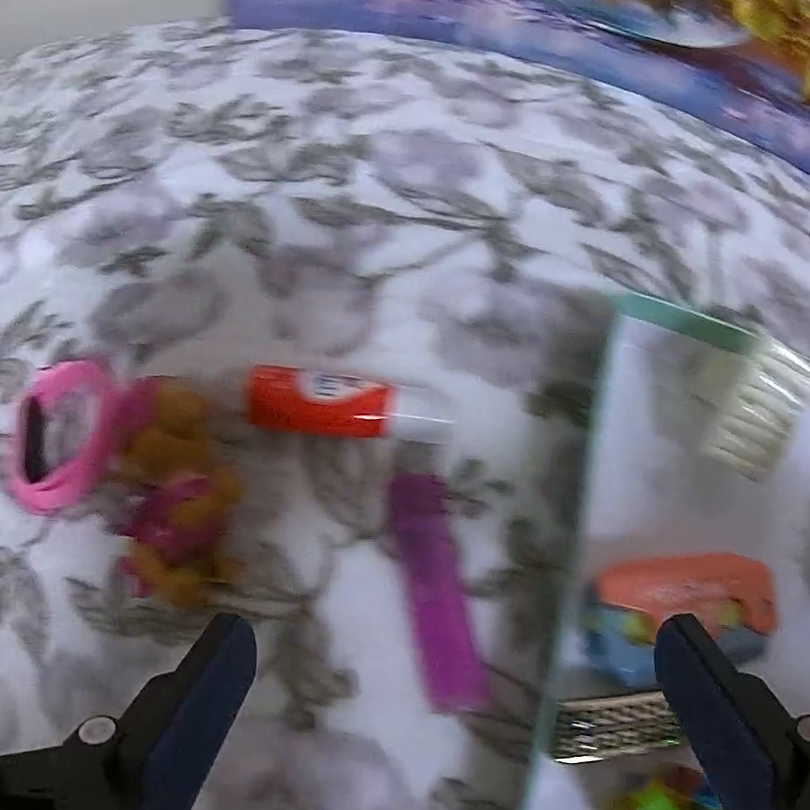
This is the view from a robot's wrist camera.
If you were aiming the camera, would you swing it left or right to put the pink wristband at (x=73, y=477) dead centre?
Left.
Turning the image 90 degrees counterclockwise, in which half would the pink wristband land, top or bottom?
Bottom.
